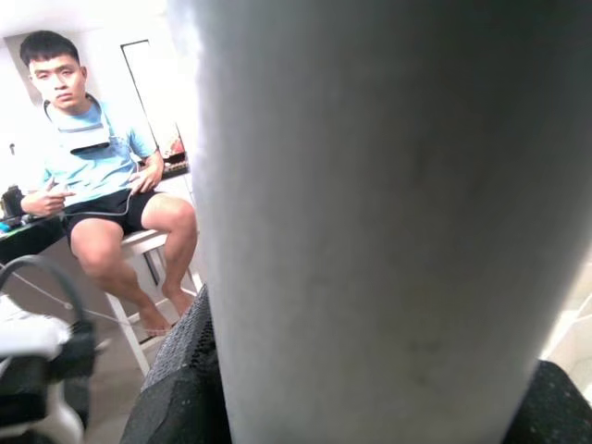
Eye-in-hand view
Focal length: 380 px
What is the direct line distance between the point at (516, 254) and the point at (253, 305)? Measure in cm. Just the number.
3.6
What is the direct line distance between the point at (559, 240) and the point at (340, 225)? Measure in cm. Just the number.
2.9
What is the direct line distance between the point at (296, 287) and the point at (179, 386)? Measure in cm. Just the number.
2.8
